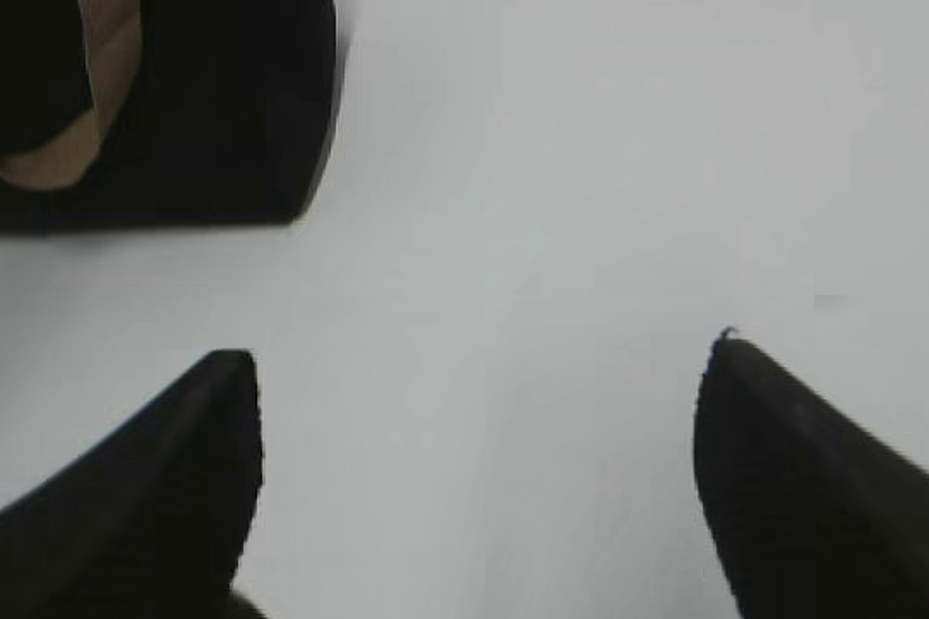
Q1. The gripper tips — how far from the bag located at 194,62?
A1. 29 centimetres

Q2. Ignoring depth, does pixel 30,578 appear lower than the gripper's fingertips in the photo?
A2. yes

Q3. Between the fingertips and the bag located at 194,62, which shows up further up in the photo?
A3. the bag located at 194,62

